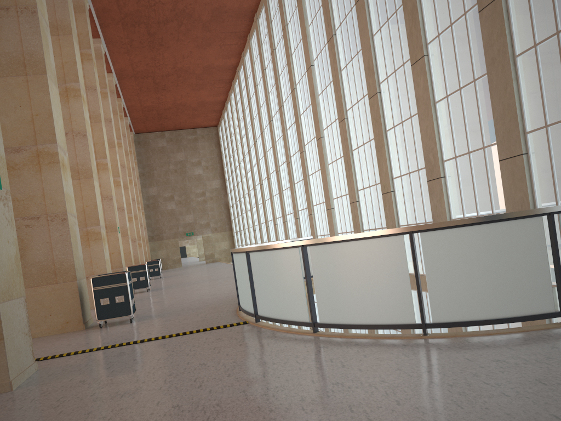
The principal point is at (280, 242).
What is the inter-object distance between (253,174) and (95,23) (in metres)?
17.0

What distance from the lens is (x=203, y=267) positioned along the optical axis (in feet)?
163

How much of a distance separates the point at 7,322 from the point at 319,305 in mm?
5416

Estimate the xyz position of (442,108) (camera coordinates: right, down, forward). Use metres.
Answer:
(4.54, -3.74, 13.54)

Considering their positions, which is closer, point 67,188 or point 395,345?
point 395,345

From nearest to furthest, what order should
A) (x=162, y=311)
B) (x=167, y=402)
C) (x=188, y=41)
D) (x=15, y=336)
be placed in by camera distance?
(x=167, y=402)
(x=15, y=336)
(x=162, y=311)
(x=188, y=41)

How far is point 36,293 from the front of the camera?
14200 millimetres

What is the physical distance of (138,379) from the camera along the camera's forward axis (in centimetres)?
757

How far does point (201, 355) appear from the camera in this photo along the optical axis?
8.65 meters

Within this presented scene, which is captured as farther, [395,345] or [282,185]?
[282,185]

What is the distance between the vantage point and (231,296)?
1778 centimetres

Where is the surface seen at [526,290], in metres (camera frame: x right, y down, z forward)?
(3.67, 0.71, 7.22)

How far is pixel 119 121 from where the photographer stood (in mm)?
40205

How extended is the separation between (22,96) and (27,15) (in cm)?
240

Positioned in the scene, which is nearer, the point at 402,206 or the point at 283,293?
the point at 283,293

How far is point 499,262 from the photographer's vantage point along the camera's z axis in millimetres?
7268

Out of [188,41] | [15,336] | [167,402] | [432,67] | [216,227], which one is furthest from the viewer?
[216,227]

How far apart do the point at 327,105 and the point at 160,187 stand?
4233 centimetres

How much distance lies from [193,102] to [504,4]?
43.9 meters

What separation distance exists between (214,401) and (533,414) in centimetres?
350

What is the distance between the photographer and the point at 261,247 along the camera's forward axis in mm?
10219

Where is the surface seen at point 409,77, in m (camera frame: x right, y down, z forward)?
(4.01, -5.11, 15.05)

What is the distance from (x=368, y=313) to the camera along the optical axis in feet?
26.9
